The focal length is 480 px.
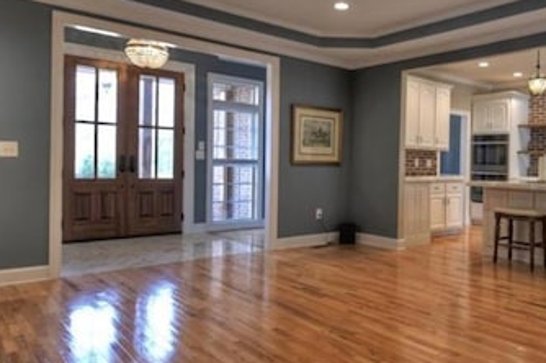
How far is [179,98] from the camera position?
7.71 metres

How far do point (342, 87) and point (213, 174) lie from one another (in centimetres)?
260

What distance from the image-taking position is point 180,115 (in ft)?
25.4

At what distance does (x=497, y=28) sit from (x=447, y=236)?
3616 mm

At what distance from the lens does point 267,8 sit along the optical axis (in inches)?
207

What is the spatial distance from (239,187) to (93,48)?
302cm

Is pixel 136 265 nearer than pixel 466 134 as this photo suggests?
Yes

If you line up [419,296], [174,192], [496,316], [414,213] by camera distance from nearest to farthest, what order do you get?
[496,316], [419,296], [414,213], [174,192]

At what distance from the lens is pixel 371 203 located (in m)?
6.62

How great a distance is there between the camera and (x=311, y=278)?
476cm

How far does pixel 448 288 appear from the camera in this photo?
4.19 metres

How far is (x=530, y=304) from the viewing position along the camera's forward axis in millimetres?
3583

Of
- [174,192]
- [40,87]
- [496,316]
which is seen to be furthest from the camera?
[174,192]

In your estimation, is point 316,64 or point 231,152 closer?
point 316,64

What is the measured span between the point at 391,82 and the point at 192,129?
10.7 feet

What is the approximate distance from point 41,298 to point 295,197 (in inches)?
123

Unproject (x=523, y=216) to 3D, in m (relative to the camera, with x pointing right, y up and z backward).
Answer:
(2.72, -0.39, -4.79)

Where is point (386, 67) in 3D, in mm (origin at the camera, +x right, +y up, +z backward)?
(1600, 1595, -6438)

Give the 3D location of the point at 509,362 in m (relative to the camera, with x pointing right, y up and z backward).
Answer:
(1.36, -1.04, -2.59)

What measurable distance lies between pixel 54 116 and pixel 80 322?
6.88 feet

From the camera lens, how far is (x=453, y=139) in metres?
8.63

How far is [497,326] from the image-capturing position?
10.4 feet

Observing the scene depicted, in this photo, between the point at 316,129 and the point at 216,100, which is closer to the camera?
the point at 316,129
